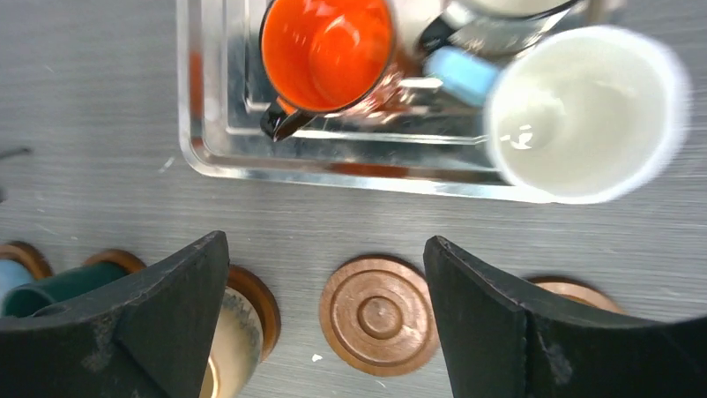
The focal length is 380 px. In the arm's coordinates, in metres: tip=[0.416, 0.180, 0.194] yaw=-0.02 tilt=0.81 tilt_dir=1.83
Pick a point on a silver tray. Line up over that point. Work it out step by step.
Silver tray: at (413, 152)
Spot straight below the gripper: (389, 196)
Error right in the image ~ 0.019 m
Error up in the image ~ 0.036 m
Image right, in the arm's axes = (cos(yaw), sin(yaw)) = (cos(-0.02), sin(-0.02)) = (1.000, -0.020)
Image up, in the arm's axes = (-sin(yaw), cos(yaw)) = (0.020, 1.000)
Move = error right * image right + error up * image up = 0.019 * (1.000, -0.020) + 0.036 * (0.020, 1.000) = (0.020, 0.036) m
Goal = tip + move = (0.416, 0.180) + (0.020, 0.036) = (0.436, 0.216) m
Length of the move = sqrt(0.020**2 + 0.036**2) = 0.041 m
Lined up before the move (within 0.02 m)? 0.041 >= 0.02, so no
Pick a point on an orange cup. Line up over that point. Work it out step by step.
Orange cup: at (328, 37)
Spot straight below the gripper: (389, 196)
Error right in the image ~ -0.047 m
Error up in the image ~ 0.126 m
Image right, in the arm's axes = (cos(yaw), sin(yaw)) = (cos(-0.02), sin(-0.02)) = (1.000, -0.020)
Image up, in the arm's axes = (-sin(yaw), cos(yaw)) = (0.020, 1.000)
Move = error right * image right + error up * image up = -0.047 * (1.000, -0.020) + 0.126 * (0.020, 1.000) = (-0.044, 0.127) m
Goal = tip + move = (0.416, 0.180) + (-0.044, 0.127) = (0.372, 0.307) m
Length of the move = sqrt((-0.044)**2 + 0.127**2) = 0.134 m
Lined up before the move (within 0.02 m)? 0.134 >= 0.02, so no
